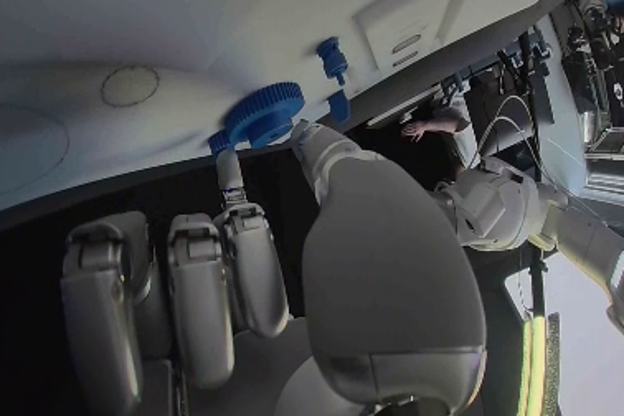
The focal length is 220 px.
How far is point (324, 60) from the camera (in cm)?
11.8
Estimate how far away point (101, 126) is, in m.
0.074
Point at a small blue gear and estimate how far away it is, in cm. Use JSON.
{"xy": [266, 114], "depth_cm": 14.6}
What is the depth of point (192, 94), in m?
0.099
